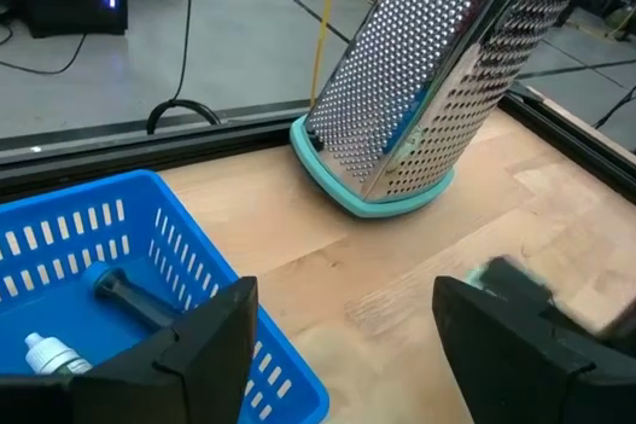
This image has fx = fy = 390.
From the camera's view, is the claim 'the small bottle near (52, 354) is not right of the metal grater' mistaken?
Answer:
No
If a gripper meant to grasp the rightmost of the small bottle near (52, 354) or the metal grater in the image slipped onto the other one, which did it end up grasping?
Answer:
The small bottle
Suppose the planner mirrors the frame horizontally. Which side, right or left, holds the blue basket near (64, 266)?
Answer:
Right
